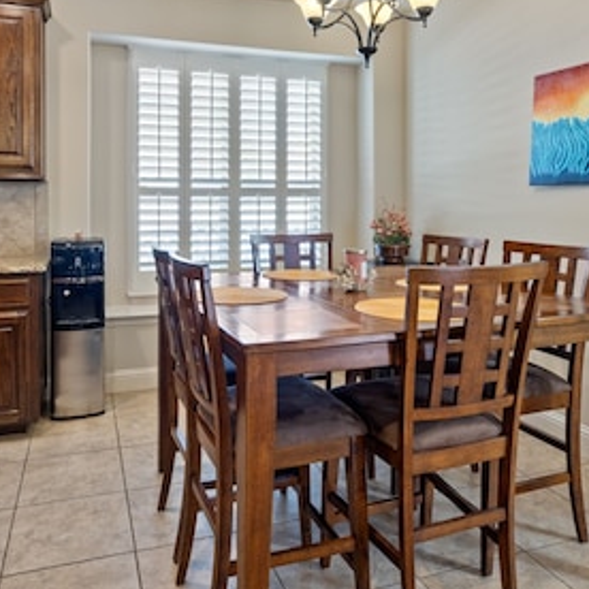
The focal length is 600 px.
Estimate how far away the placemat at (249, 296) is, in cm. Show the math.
Endpoints: (213, 296), (288, 296)
Actual size ≈ 28.5 cm
Size in the image = 288 - 213 = 75 px
Depth = focal length * actual size / size in the image = 600 * 28.5 / 75 = 228.0 cm
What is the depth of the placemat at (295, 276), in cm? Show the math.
Endpoints: (262, 275), (337, 275)
Actual size ≈ 35.6 cm
Size in the image = 337 - 262 = 75 px
Depth = focal length * actual size / size in the image = 600 * 35.6 / 75 = 284.8 cm
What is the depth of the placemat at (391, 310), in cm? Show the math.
Endpoints: (354, 308), (438, 310)
Actual size ≈ 27.6 cm
Size in the image = sqrt((438 - 354)^2 + (310 - 308)^2) = 84 px
Depth = focal length * actual size / size in the image = 600 * 27.6 / 84 = 197.1 cm
